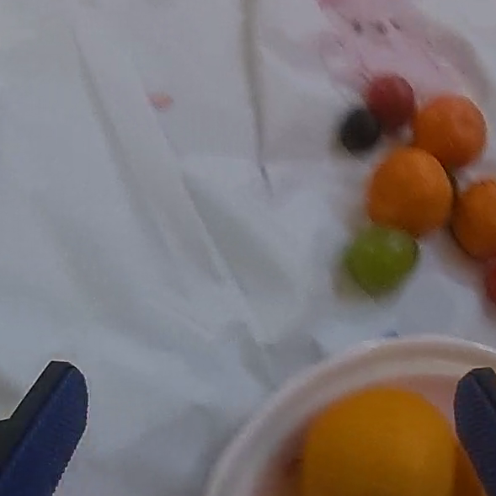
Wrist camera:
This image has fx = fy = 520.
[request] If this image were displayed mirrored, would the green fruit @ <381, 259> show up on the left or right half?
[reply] Left.
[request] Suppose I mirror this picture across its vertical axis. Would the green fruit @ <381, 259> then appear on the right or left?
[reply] Left.
